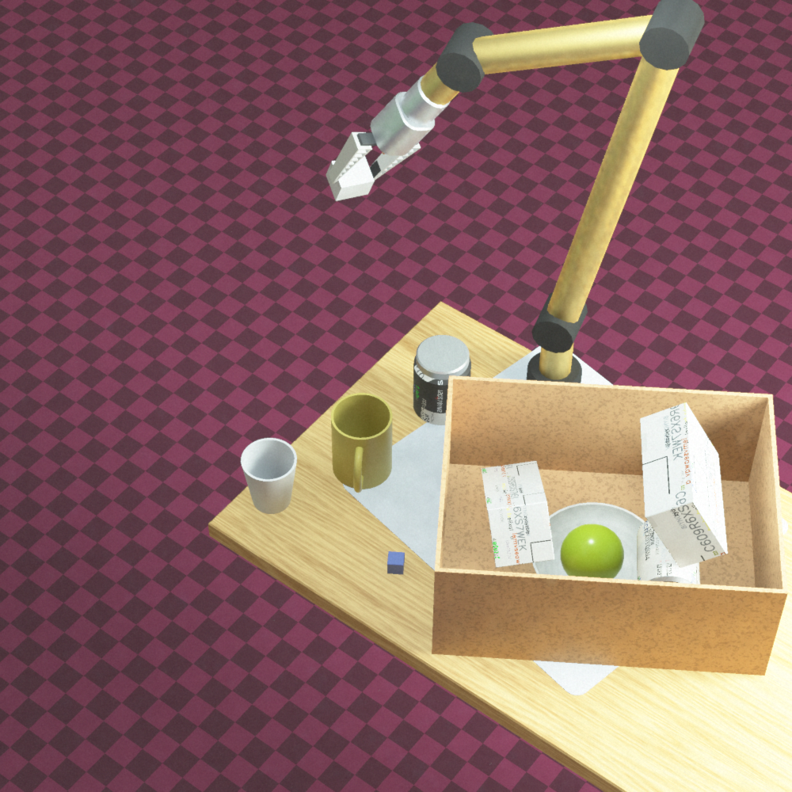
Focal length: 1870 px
Question: What depth would a depth sensor at the camera report for the box at pixel (683, 486), in centimetres? Digits only.
Answer: 215

Question: How long would a straight line from the box at pixel (683, 486) to the block at pixel (352, 181) be, in centimetres? Digits only.
Answer: 59

Question: distance from camera to the cup at pixel (269, 474), in centimetres? Digits only.
Answer: 242

Question: I'd like the distance from the camera to the block at pixel (352, 181). Use centimetres. Digits only.
Answer: 239

